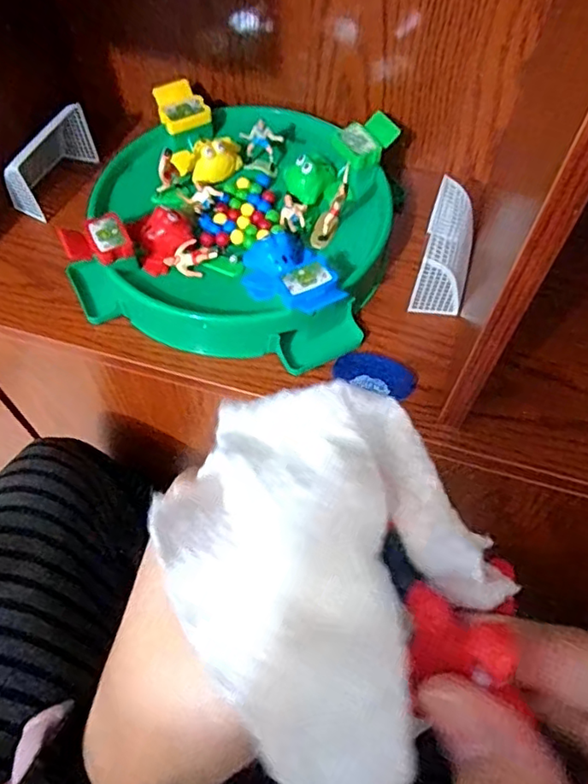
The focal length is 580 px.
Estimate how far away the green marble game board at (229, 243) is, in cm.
57.3
